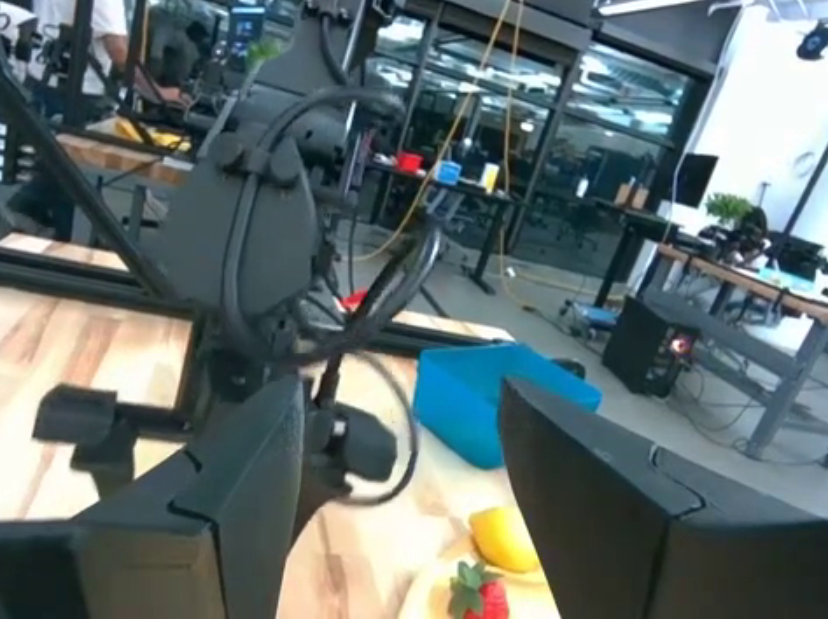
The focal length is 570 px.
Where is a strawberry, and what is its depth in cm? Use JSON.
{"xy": [478, 593], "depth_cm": 33.9}
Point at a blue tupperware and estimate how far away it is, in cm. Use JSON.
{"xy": [463, 390], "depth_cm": 53.2}
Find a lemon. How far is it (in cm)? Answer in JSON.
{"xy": [501, 539], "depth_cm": 40.4}
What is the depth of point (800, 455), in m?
3.074
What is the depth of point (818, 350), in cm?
278.1
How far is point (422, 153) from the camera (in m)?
4.558
